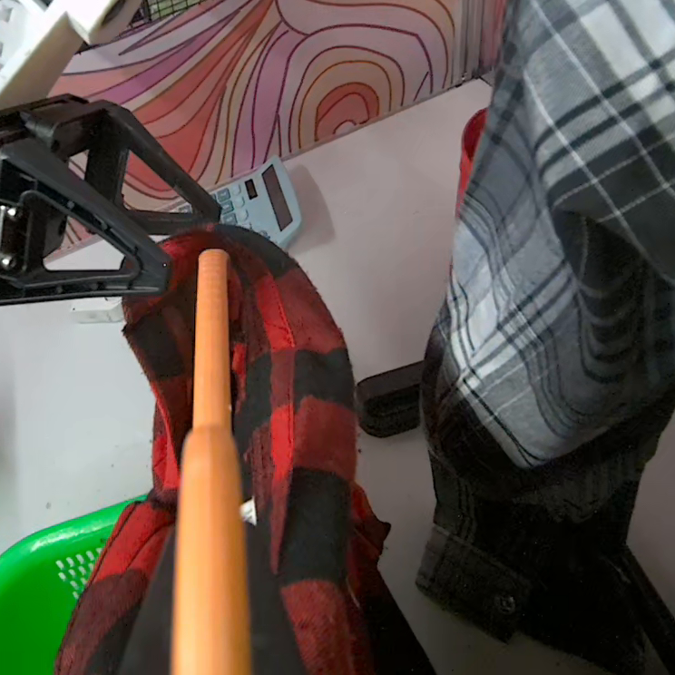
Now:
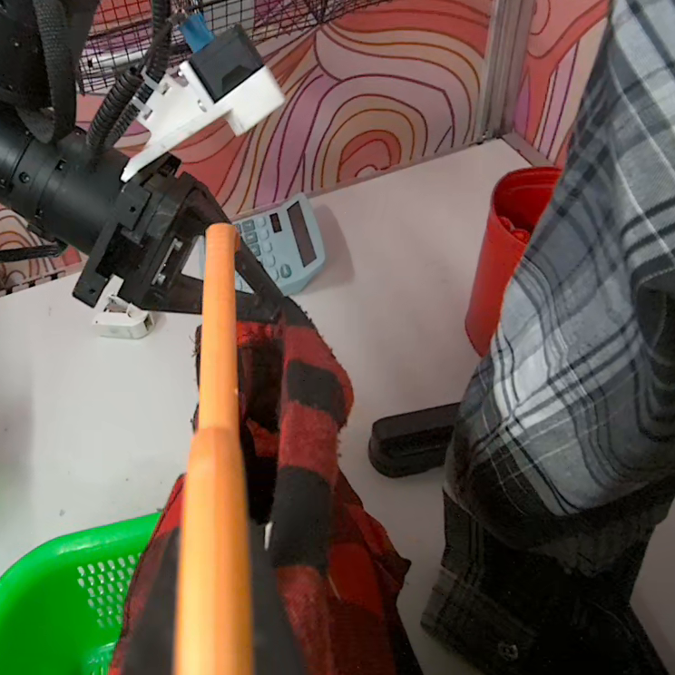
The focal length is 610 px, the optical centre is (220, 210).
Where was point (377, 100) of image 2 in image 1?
[349, 51]
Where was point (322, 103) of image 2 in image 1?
[291, 61]
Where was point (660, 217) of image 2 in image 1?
[573, 126]
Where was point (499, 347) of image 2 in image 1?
[454, 295]
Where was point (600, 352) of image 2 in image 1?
[545, 289]
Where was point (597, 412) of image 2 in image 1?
[547, 355]
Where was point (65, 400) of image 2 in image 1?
[47, 391]
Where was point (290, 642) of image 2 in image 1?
on the gripper
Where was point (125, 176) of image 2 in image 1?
moved
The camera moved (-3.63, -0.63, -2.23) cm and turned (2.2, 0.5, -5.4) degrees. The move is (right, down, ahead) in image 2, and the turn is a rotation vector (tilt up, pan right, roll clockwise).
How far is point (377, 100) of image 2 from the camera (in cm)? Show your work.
In image 1: (349, 51)
Lens distortion: small, but non-square pixels can throw off triangulation
Depth ~ 82.6 cm
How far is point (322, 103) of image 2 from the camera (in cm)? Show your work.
In image 1: (291, 61)
Lens distortion: small, but non-square pixels can throw off triangulation
Depth ~ 80.7 cm
